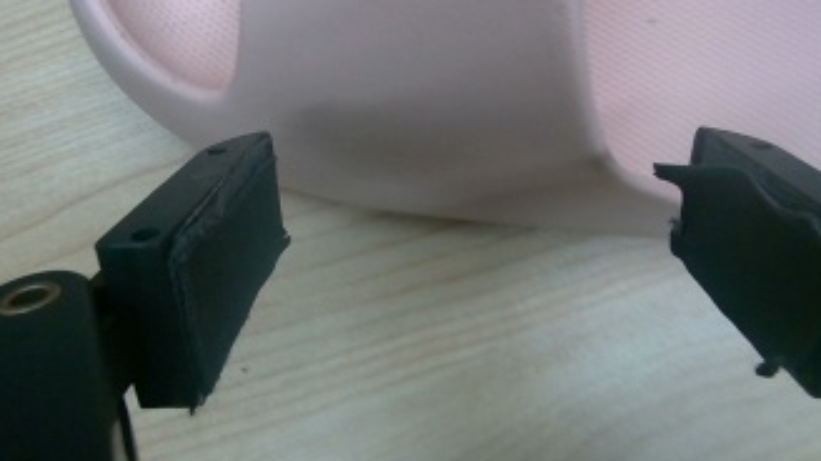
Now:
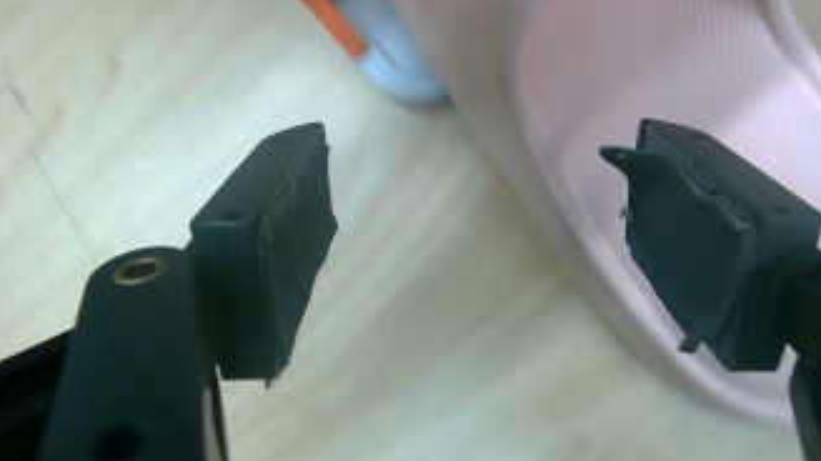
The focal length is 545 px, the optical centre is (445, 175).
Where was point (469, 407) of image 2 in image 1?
hidden
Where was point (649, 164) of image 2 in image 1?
on the gripper
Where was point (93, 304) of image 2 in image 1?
on the gripper
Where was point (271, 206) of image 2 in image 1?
on the gripper
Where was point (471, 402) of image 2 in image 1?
out of view
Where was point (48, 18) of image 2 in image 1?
out of view
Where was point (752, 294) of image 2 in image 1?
on the gripper
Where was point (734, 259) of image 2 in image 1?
on the gripper
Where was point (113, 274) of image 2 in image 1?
on the gripper
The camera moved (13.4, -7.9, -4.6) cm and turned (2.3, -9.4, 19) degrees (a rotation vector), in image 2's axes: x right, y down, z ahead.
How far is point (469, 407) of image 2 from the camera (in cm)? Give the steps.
Match in image 1: hidden, so can't triangulate
Depth by eye ≈ 18.5 cm
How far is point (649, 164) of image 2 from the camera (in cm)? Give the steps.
Match in image 1: it moves with the camera, so can't triangulate
Depth by eye ≈ 10.2 cm
